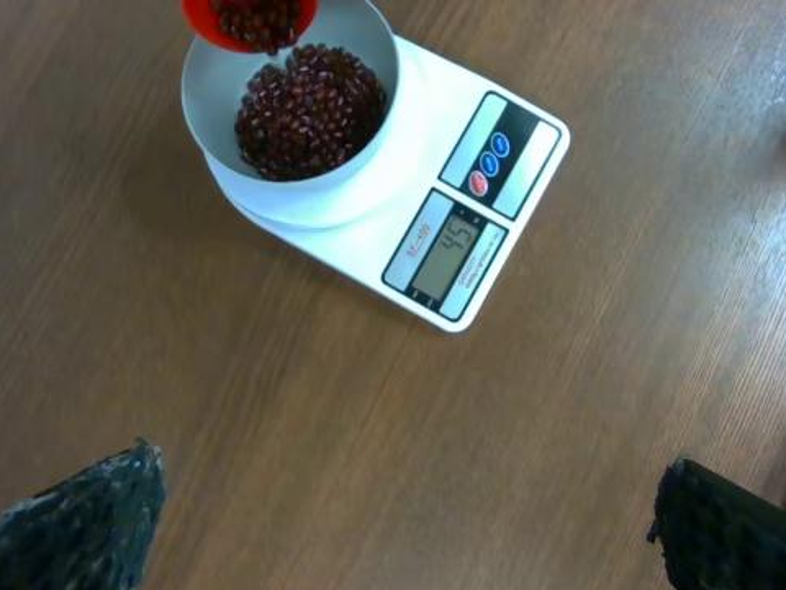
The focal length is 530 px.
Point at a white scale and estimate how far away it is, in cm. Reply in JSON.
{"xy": [415, 226], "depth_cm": 33.3}
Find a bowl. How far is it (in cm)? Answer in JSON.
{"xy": [349, 27], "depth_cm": 31.2}
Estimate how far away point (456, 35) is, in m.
0.372
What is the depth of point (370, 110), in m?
0.320
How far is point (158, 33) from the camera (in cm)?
39.1
